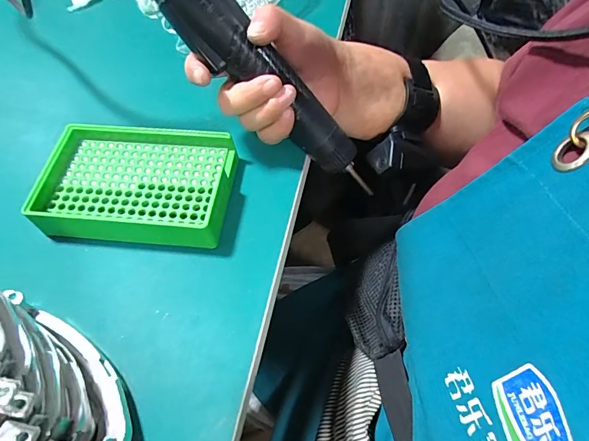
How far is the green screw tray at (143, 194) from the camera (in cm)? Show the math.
Edges: (35, 183), (230, 195)
Physical size ≈ 15.5 cm
Apparent size = √((230 − 35)² + (195 − 183)²) = 195 px
Focal length ≈ 380 px
Distance = focal length × physical size / apparent size = 380 × 15.5 / 195 = 30.2 cm
